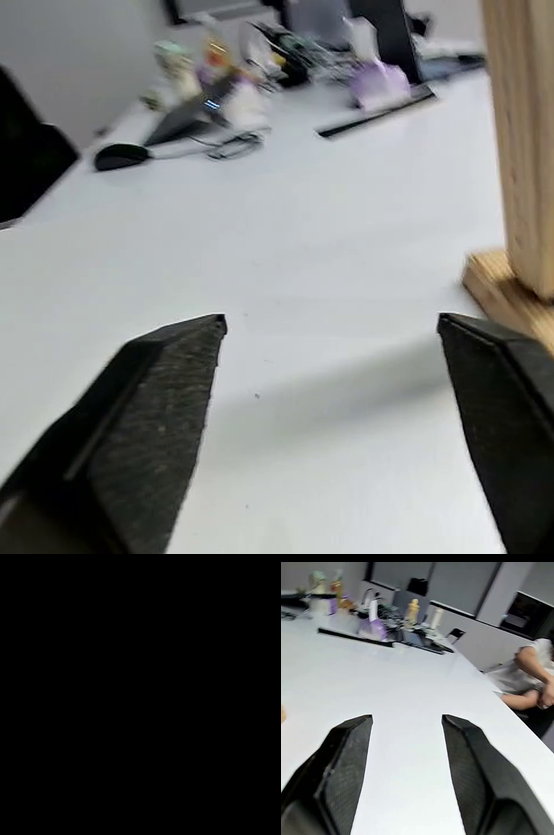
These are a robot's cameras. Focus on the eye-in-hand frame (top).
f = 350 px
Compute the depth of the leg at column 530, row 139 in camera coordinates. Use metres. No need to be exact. Approximately 0.17 metres.
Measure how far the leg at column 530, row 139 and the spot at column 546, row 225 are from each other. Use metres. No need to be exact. The distance is about 0.05 metres.
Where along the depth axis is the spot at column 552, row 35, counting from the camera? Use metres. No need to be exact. 0.14 metres.
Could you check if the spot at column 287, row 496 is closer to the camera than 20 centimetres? yes
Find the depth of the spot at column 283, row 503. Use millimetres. I'd estimate 165 millimetres.
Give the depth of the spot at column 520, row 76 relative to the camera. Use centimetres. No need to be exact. Approximately 16 centimetres.
